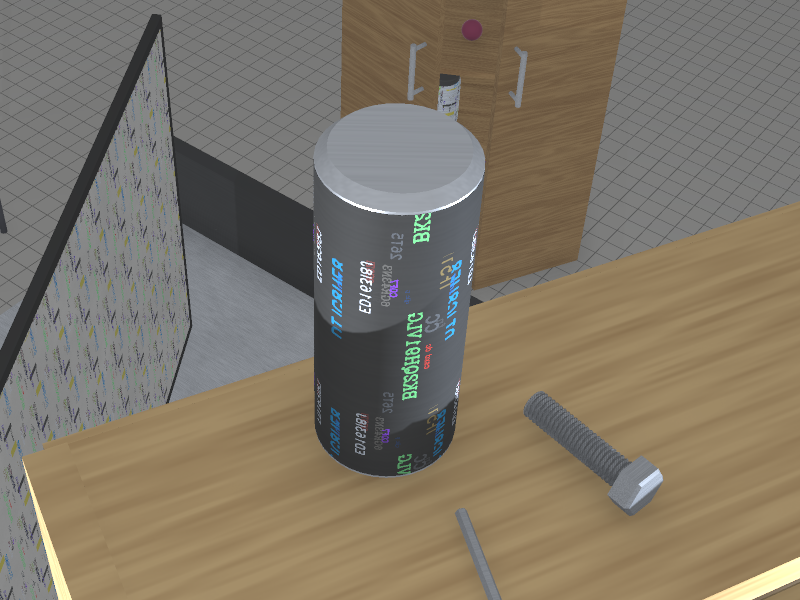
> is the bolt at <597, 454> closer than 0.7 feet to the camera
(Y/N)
N
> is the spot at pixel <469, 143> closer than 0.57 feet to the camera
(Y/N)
N
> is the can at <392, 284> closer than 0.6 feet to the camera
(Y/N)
N
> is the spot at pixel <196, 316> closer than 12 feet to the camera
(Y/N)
Y
